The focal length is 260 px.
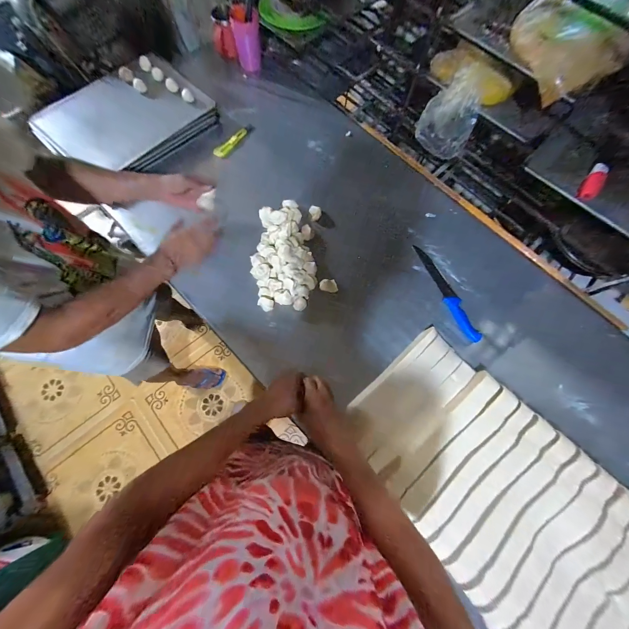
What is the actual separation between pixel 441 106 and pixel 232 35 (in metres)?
0.72

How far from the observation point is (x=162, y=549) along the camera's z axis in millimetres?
269

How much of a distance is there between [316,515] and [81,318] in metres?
0.53

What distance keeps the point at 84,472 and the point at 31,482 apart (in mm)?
188

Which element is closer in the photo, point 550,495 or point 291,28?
point 550,495

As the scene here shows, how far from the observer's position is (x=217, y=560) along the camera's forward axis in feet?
0.82

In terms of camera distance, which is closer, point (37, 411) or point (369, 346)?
point (369, 346)

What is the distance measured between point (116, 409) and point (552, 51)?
1963 millimetres

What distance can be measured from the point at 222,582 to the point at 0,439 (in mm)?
1670

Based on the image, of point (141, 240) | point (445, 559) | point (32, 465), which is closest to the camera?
point (445, 559)

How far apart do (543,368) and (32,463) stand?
2089 millimetres

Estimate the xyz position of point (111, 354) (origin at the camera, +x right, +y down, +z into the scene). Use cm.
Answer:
(-54.0, 10.6, 70.3)

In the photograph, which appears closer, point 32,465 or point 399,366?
point 399,366

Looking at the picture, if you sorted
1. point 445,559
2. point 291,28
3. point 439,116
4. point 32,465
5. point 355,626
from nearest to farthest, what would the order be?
1. point 355,626
2. point 445,559
3. point 439,116
4. point 291,28
5. point 32,465

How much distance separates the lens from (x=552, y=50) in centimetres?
50.7

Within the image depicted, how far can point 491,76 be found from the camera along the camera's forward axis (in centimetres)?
60.2

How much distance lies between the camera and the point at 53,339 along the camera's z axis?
45.3 centimetres

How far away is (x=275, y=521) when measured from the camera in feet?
1.06

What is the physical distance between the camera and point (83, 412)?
4.399 ft

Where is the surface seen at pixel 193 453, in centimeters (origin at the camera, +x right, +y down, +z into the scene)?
(-19.3, 22.1, 42.1)

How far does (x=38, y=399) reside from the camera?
1.33 meters

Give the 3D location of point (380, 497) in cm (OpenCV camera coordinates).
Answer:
(11.2, 31.2, 45.1)

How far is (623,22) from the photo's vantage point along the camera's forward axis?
0.48 meters
